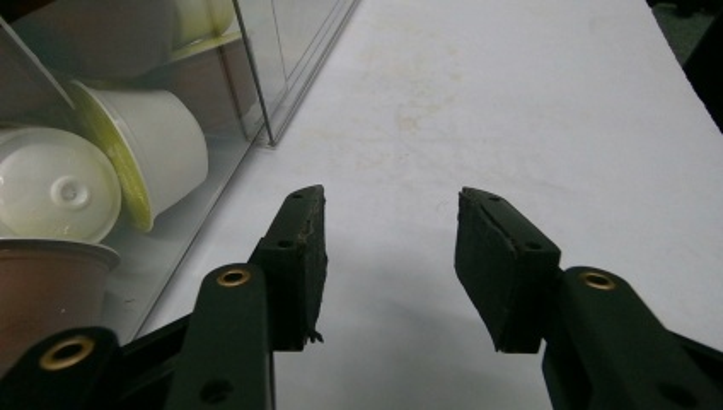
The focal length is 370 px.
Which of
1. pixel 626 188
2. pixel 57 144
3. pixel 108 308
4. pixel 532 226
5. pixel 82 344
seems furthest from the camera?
pixel 626 188

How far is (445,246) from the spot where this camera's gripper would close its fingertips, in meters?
0.038

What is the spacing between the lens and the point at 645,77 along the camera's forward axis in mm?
208

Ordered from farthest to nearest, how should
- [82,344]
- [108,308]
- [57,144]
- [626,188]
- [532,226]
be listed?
[626,188] → [108,308] → [57,144] → [532,226] → [82,344]

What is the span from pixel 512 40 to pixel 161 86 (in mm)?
208

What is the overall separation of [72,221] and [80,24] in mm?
53

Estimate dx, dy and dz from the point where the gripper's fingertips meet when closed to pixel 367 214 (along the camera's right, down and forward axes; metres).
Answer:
(-0.006, -0.003, 0.039)

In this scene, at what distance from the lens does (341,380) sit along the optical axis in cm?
11.2

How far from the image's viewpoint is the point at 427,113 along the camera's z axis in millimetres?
191

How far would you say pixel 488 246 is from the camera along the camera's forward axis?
0.083 metres

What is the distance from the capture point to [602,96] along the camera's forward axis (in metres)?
0.197

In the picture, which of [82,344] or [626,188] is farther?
[626,188]

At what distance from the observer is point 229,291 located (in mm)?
66

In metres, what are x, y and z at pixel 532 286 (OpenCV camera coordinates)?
(0.034, 0.016, 0.073)

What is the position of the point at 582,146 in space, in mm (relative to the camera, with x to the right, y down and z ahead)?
(105, -28, 174)

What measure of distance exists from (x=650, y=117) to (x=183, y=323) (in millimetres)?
225

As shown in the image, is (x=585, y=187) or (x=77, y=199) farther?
(x=585, y=187)

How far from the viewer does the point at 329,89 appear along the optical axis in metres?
0.205

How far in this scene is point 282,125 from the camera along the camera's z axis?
18.4cm

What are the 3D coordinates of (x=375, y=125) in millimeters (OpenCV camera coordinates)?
(8, -39, 185)

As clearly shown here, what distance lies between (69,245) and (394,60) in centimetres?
18.6

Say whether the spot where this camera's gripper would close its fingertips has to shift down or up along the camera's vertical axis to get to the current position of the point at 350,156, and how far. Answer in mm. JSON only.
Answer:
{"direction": "up", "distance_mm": 29}

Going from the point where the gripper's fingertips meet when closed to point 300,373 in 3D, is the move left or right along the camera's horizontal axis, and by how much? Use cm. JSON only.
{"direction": "left", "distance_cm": 2.7}

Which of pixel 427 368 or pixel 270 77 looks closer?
pixel 427 368

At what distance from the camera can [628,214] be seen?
0.149 metres

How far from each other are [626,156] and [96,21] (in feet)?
0.682

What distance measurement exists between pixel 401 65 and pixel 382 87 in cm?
2.6
